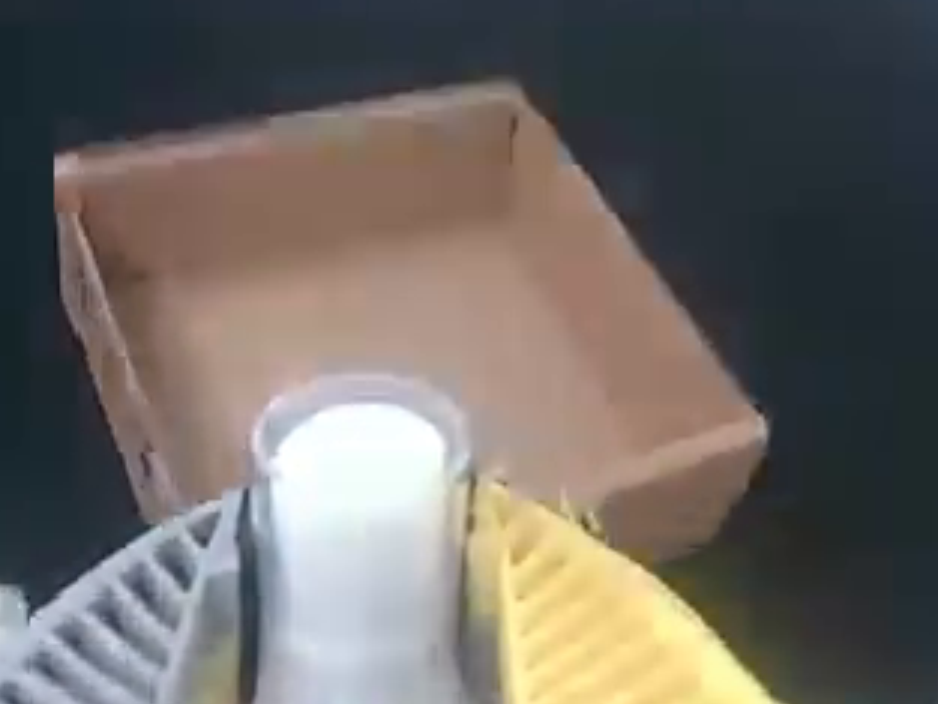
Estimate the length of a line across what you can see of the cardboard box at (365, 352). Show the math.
Real size ≈ 17.9 cm
Edge pixels: (100, 394), (675, 305)
Size in pixels = √((675 - 100)² + (394 - 305)²) = 582 px
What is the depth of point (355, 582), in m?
0.12
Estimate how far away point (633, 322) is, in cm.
44.0
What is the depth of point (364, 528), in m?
0.12
